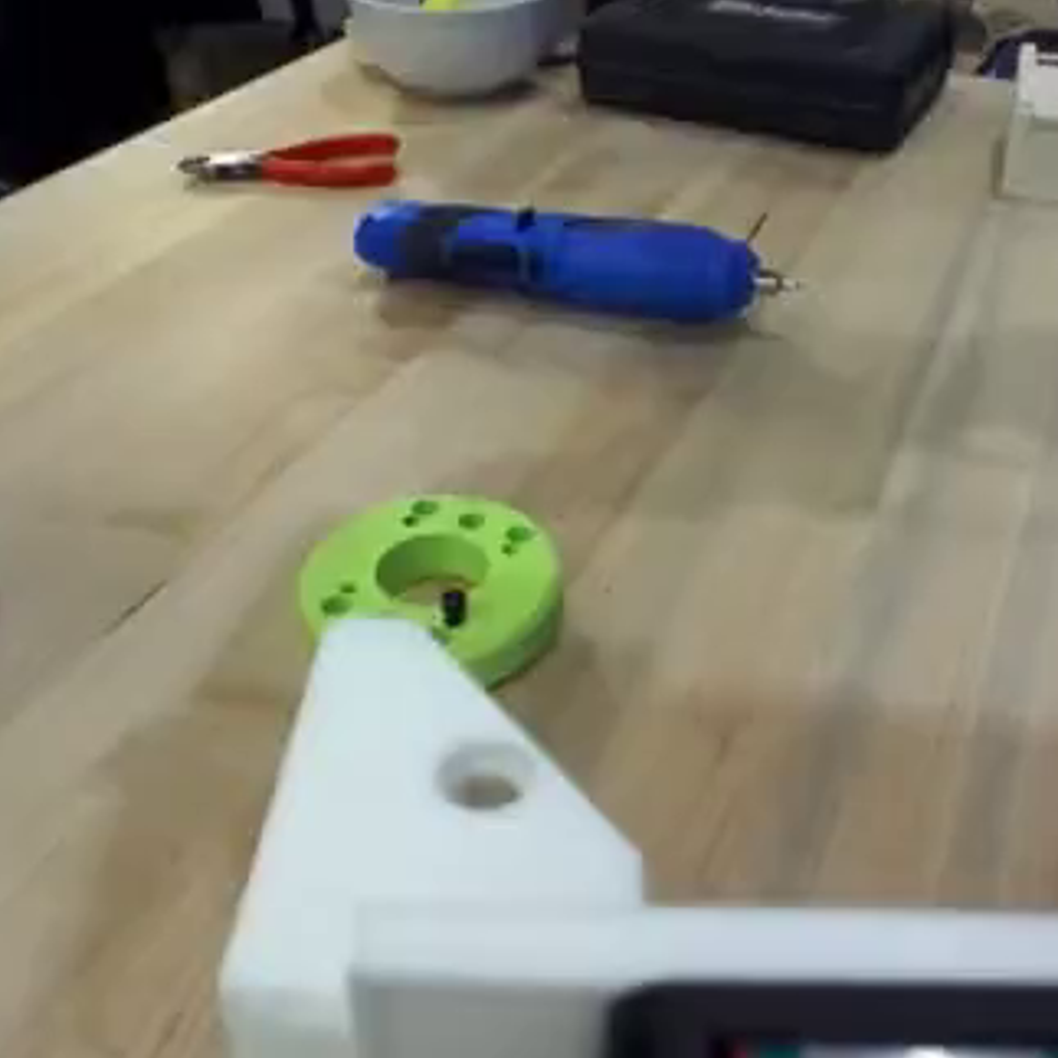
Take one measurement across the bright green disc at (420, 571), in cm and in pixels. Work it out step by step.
Actual span ≈ 8.9 cm
Endpoints: (323, 542), (558, 614)
Span in pixels = √((558 - 323)² + (614 - 542)²) = 246 px
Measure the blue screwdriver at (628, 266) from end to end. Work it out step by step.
Actual span ≈ 22.5 cm
Endpoints: (355, 232), (791, 287)
Span in pixels = √((791 - 355)² + (287 - 232)²) = 439 px
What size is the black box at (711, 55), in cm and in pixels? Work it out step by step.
Actual span ≈ 24.9 cm
Endpoints: (581, 41), (942, 80)
Span in pixels = √((942 - 581)² + (80 - 41)²) = 363 px
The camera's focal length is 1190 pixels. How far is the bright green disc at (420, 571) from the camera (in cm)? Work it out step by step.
Distance from the camera = focal length · actual span / span in pixels = 1190 · 8.9 / 246 = 43.1 cm
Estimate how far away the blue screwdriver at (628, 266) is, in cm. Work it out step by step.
Distance from the camera = focal length · actual span / span in pixels = 1190 · 22.5 / 439 = 61.0 cm
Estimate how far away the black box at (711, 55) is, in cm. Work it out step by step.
Distance from the camera = focal length · actual span / span in pixels = 1190 · 24.9 / 363 = 81.6 cm
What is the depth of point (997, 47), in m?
1.266
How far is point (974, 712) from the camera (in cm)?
38.6
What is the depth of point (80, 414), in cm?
51.9
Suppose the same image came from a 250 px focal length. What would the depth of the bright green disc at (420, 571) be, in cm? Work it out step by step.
Distance from the camera = focal length · actual span / span in pixels = 250 · 8.9 / 246 = 9.0 cm
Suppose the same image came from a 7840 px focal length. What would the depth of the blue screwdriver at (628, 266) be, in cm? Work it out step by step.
Distance from the camera = focal length · actual span / span in pixels = 7840 · 22.5 / 439 = 401.8 cm
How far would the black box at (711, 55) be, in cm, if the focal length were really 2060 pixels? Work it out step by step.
Distance from the camera = focal length · actual span / span in pixels = 2060 · 24.9 / 363 = 141.3 cm
